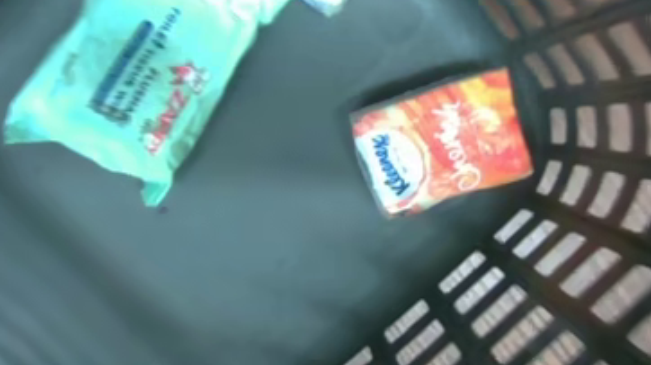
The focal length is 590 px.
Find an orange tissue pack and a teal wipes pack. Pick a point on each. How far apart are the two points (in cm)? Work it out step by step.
Orange tissue pack: at (441, 139), depth ≈ 26.6 cm
Teal wipes pack: at (144, 44), depth ≈ 25.2 cm
Gap in the image plane ≈ 13.6 cm
Depth gap = 26.6 - 25.2 = 1.4 cm
Straight-line distance = sqrt(gap in the image plane^2 + depth gap^2) = sqrt(13.6^2 + 1.4^2) = 13.7 cm
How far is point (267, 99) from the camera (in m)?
0.285
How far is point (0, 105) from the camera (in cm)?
27.3
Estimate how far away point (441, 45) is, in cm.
28.8
